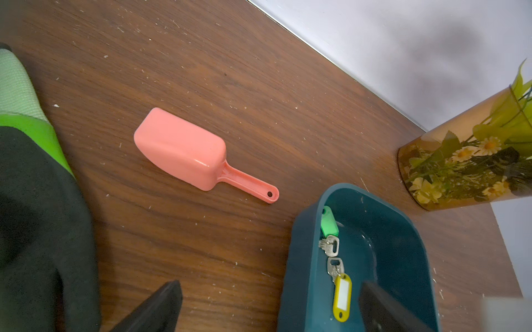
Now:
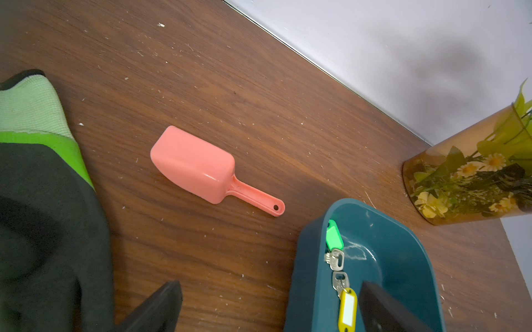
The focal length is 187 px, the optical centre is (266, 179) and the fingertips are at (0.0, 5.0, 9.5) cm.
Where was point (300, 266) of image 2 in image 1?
[295, 253]
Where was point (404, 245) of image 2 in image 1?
[399, 230]
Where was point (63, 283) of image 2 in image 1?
[42, 274]
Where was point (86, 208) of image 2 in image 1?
[64, 195]
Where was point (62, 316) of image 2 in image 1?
[42, 309]
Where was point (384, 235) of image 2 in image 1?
[379, 220]
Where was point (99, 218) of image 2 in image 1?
[79, 207]
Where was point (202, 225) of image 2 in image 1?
[193, 213]
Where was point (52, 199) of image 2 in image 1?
[26, 186]
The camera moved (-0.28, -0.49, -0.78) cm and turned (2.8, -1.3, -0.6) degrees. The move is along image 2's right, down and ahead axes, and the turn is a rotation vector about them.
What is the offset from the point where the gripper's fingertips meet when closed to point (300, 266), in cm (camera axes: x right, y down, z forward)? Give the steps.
Match in image 1: (295, 253)
Lens distortion: small
Without the rotation = (295, 253) rotated by (-2.8, 1.3, 0.6) degrees = (299, 264)
Parallax in y = 264 - 266 = -2 px, too small to triangulate
Estimated depth ≈ 18.5 cm
Right of the camera ≈ 3.4 cm
Down from the camera ≈ 8.1 cm
Offset = (right, down, depth) - fingertips = (3.4, 8.1, 18.5) - (0.0, 5.0, 9.5) = (3.4, 3.1, 9.0) cm
Would closing now pinch that exact spot? no
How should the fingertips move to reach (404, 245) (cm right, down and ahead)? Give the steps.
Match in image 1: (399, 230)
Lens distortion: small
Without the rotation = (399, 230) rotated by (-2.8, 1.3, 0.6) degrees = (407, 242)
Parallax in x = 407 - 404 = 3 px, too small to triangulate
Estimated depth ≈ 23.4 cm
Right of the camera ≈ 17.3 cm
Down from the camera ≈ 7.7 cm
Offset = (right, down, depth) - fingertips = (17.3, 7.7, 23.4) - (0.0, 5.0, 9.5) = (17.3, 2.7, 13.9) cm
Would closing now pinch that exact spot? no
